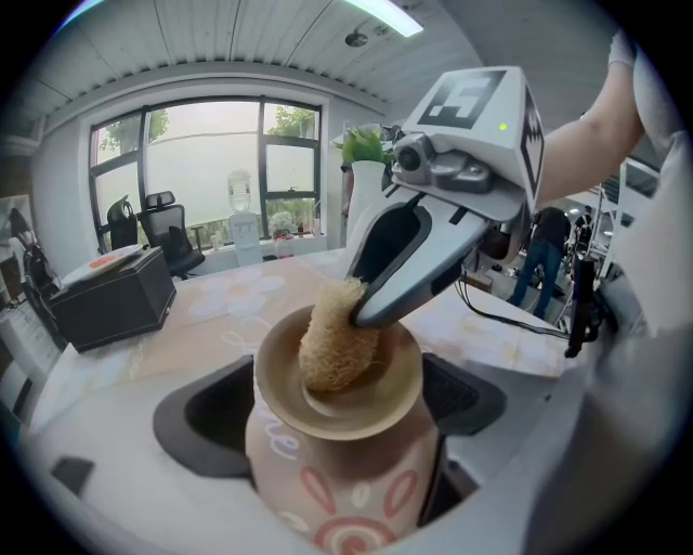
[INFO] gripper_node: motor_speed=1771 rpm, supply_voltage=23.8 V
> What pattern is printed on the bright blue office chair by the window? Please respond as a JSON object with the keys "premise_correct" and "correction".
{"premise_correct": false, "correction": "The office chair by the window is black, not bright blue."}
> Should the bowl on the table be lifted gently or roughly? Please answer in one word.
Gently
> What's the distance to the loofah at (336, 340) from the camera position, in m?
0.121
> Find the depth of the point at (201, 299). Answer in m.
0.229
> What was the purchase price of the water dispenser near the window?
The photo cannot show that.
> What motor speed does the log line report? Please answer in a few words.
1771 rpm
